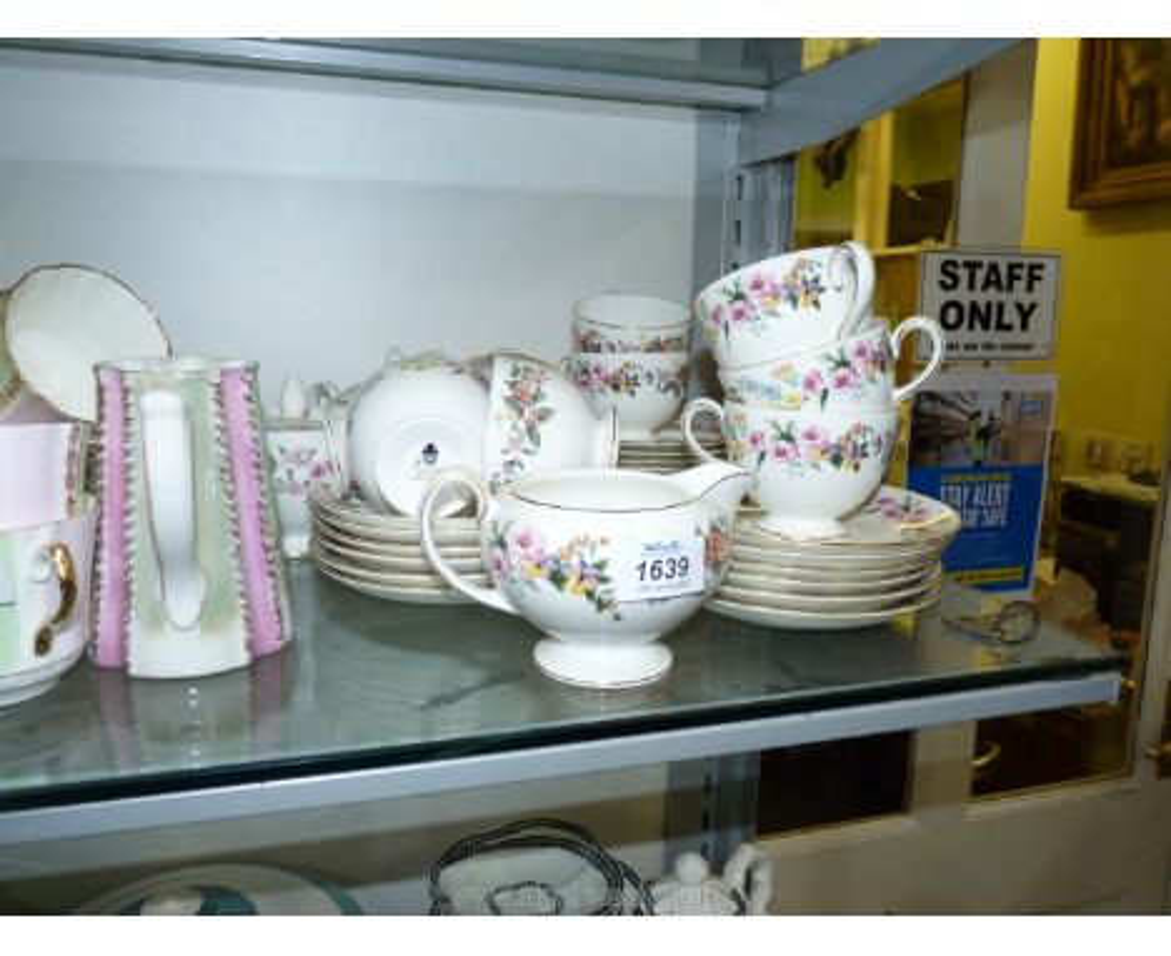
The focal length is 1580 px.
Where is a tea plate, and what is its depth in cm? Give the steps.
Position in the image: (816, 614)
Edges: (706, 609), (937, 599)
Span in the image = sqrt((937 - 706)^2 + (609 - 599)^2) = 231 px
Physical span: about 12.4 cm
Depth = focal length * physical span / span in the image = 1580 * 12.4 / 231 = 84.8 cm
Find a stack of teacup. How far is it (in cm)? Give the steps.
Position in the image: (806, 384)
Edges: (799, 251), (816, 539)
Span in the image = sqrt((816 - 799)^2 + (539 - 251)^2) = 289 px
Physical span: about 15.9 cm
Depth = focal length * physical span / span in the image = 1580 * 15.9 / 289 = 86.9 cm
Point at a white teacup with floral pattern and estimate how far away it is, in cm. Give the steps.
Position in the image: (836, 371)
Edges: (726, 394), (942, 351)
Span in the image = sqrt((942 - 726)^2 + (394 - 351)^2) = 220 px
Physical span: about 12.1 cm
Depth = focal length * physical span / span in the image = 1580 * 12.1 / 220 = 86.9 cm
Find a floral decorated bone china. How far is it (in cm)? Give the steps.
Position in the image: (599, 561)
Edges: (436, 566), (726, 556)
Span in the image = sqrt((726 - 436)^2 + (566 - 556)^2) = 290 px
Physical span: about 14.3 cm
Depth = focal length * physical span / span in the image = 1580 * 14.3 / 290 = 77.9 cm
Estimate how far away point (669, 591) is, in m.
0.773
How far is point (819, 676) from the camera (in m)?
0.829
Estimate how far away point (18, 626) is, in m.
0.734
